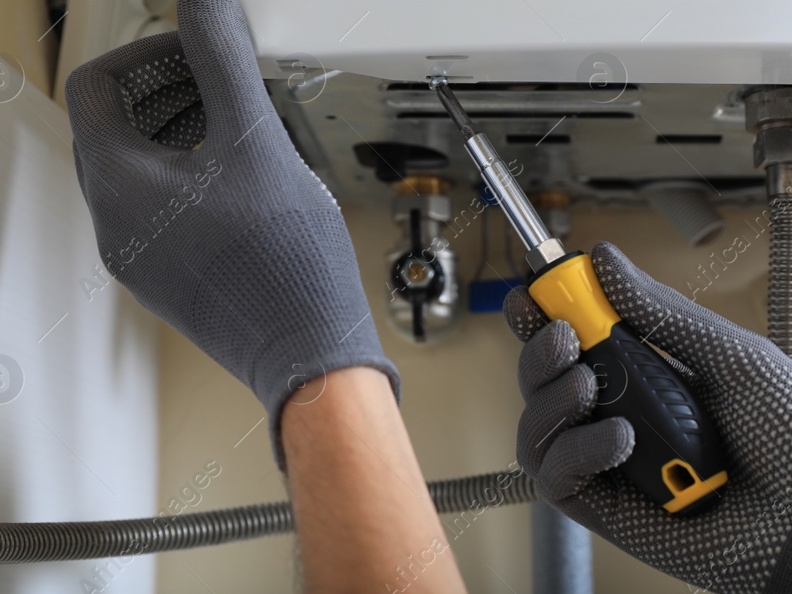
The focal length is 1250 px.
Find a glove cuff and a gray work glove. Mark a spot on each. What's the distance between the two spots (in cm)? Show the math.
Glove cuff: pixel (316, 389), depth ≈ 52.8 cm
Gray work glove: pixel (218, 206), depth ≈ 54.6 cm
Offset across the image ≈ 9.0 cm
Depth offset = 54.6 − 52.8 = 1.8 cm
Straight-line distance = √(offset across the image² + depth offset²) = √(9.0² + 1.8²) = 9.2 cm
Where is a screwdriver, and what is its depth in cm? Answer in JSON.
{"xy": [611, 350], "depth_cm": 57.1}
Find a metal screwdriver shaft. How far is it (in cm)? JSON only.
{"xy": [501, 184], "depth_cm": 59.4}
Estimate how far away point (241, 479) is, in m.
0.804
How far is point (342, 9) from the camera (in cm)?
56.8
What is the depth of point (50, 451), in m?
0.658
